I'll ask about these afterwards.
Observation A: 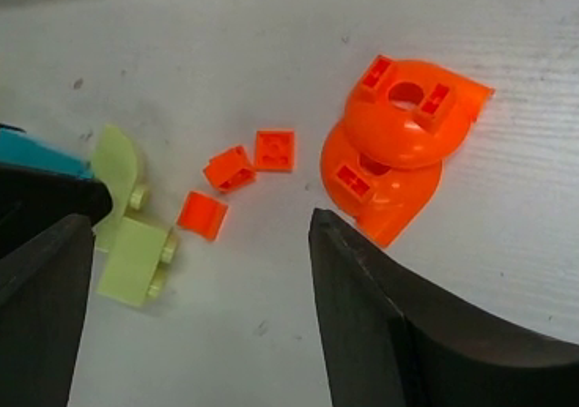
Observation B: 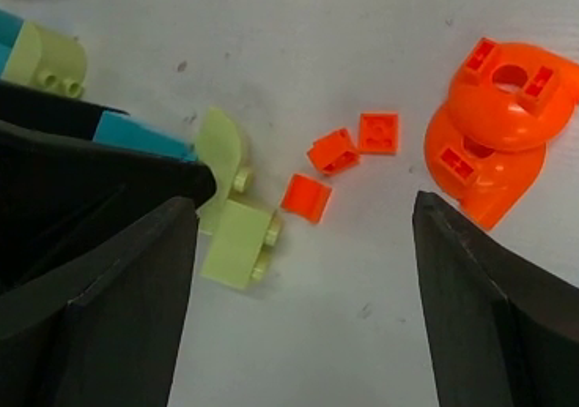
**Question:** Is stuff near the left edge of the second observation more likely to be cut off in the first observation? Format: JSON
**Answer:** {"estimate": "yes"}

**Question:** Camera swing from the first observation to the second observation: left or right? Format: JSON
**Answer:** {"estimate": "left"}

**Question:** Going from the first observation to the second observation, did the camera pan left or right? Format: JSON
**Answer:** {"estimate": "left"}

